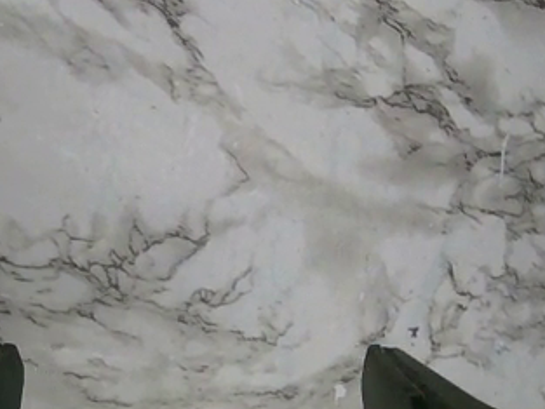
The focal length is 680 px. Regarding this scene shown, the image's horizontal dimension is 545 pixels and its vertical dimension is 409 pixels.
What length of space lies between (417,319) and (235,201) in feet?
0.376

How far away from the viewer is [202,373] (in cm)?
26.1

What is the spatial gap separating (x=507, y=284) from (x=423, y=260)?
61 millimetres

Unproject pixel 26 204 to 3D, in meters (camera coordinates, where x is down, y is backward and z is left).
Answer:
(0.000, -0.218, 0.080)

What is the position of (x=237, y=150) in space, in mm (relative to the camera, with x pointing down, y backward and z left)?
(-20, -257, 13)

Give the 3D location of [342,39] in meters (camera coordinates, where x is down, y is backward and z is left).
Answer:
(-0.064, -0.276, -0.026)

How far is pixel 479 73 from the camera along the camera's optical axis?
12.53 inches

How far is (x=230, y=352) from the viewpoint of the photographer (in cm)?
26.7

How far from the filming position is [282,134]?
0.267 m

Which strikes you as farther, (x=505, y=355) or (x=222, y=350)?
(x=505, y=355)

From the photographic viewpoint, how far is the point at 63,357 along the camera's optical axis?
9.06 inches

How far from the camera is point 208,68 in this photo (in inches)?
9.72

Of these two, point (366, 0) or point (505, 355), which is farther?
point (505, 355)

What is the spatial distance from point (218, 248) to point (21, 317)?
0.077 m

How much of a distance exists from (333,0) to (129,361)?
0.514 feet

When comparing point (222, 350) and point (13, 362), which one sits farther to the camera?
point (222, 350)

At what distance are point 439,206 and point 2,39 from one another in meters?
0.198

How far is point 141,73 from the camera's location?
23.4cm

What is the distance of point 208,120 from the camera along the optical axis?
24.9 centimetres

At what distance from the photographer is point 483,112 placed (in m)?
0.323

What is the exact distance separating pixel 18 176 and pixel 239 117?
83 millimetres

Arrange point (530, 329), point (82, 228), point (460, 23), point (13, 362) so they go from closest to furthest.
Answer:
point (13, 362), point (82, 228), point (460, 23), point (530, 329)

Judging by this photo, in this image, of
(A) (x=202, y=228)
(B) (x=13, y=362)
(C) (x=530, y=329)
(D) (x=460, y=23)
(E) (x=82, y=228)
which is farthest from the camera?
(C) (x=530, y=329)
